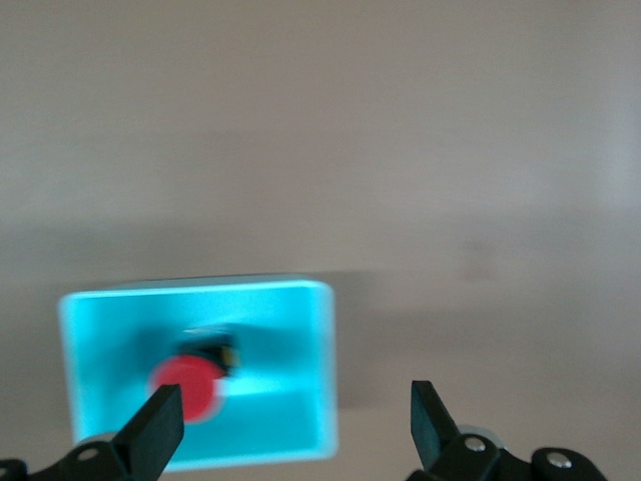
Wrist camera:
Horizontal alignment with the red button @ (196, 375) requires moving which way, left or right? Left, as far as I can tell.
